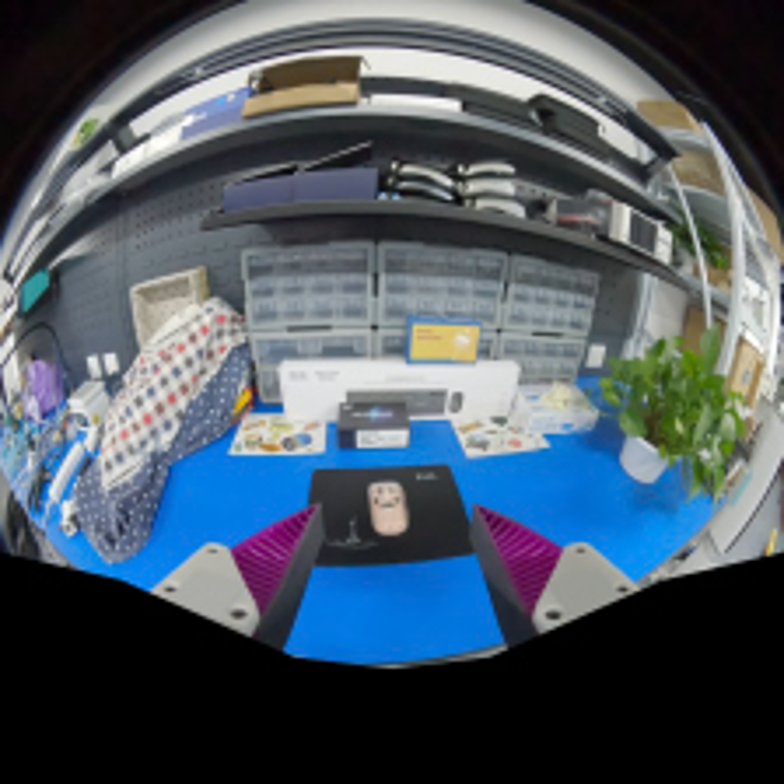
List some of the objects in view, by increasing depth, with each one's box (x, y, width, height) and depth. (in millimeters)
- pink computer mouse: [368, 480, 42, 56]; 446 mm
- black mouse pad: [308, 466, 164, 101]; 452 mm
- patterned fabric cloth: [102, 298, 146, 192]; 553 mm
- small black box: [336, 402, 74, 46]; 607 mm
- yellow box: [410, 322, 70, 42]; 618 mm
- cardboard box: [508, 385, 90, 49]; 646 mm
- sticker sheet: [228, 413, 98, 42]; 649 mm
- cardboard box: [280, 357, 242, 63]; 652 mm
- sticker sheet: [455, 416, 95, 42]; 656 mm
- woven basket: [130, 266, 80, 84]; 698 mm

